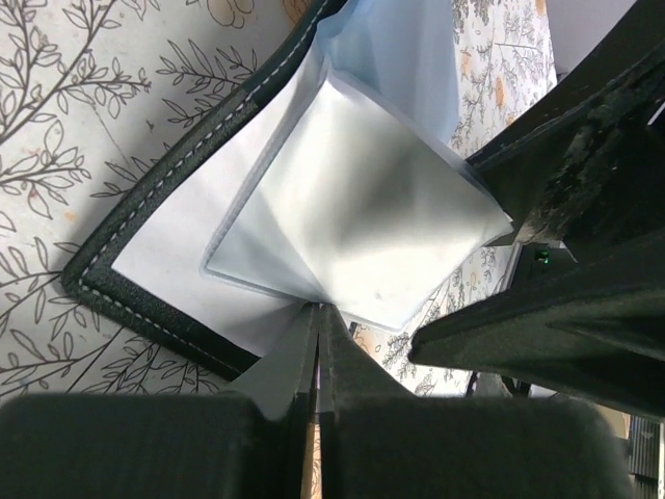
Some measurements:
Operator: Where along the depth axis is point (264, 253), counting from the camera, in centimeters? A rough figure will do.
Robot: Seen from the camera, point (264, 253) lies at a depth of 13 cm.
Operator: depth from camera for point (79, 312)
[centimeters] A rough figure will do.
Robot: Point (79, 312) lies at roughly 10 cm from the camera.
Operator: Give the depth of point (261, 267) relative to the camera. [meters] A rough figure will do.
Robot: Relative to the camera, point (261, 267) sits at a depth of 0.13 m.
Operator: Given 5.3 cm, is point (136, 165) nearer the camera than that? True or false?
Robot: false
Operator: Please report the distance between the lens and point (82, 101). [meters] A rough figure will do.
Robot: The estimated depth of point (82, 101) from the camera is 0.10 m.
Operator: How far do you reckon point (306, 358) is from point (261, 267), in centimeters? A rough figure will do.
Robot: The distance from point (306, 358) to point (261, 267) is 4 cm.
